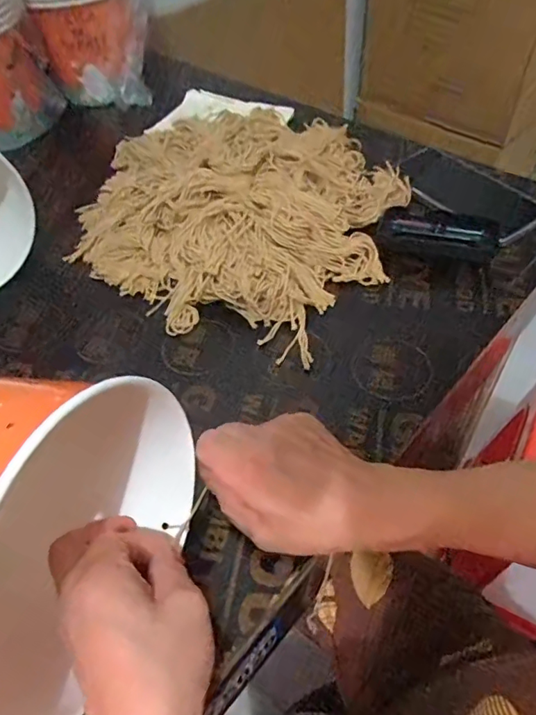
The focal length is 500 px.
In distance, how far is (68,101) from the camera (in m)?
0.677

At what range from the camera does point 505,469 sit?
1.077ft

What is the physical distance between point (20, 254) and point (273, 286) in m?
0.246

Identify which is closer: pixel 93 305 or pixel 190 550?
pixel 190 550

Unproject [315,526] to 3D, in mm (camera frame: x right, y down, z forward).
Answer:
(27, 94, 278)

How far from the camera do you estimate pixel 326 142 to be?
21.25 inches

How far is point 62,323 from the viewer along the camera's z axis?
1.488ft

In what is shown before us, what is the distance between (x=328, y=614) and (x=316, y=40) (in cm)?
70.7

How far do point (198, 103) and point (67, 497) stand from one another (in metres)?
0.559

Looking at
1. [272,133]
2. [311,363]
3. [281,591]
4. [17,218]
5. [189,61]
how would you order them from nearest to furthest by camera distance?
1. [281,591]
2. [311,363]
3. [17,218]
4. [272,133]
5. [189,61]

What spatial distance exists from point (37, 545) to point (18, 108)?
544mm

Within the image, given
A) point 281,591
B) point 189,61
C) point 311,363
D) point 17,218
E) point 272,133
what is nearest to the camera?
point 281,591

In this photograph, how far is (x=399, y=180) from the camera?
1.721 feet

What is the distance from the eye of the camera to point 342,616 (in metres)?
0.508

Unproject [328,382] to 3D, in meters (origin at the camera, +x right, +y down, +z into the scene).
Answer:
(0.048, 0.020, 0.399)

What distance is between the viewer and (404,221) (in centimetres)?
50.2

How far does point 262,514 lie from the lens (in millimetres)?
289

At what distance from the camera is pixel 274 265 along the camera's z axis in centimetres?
43.7

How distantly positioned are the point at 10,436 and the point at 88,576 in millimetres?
86

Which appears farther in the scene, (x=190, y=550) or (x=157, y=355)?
(x=157, y=355)

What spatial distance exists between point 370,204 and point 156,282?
0.228 metres

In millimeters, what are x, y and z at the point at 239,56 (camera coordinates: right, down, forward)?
(-41, -425, 703)
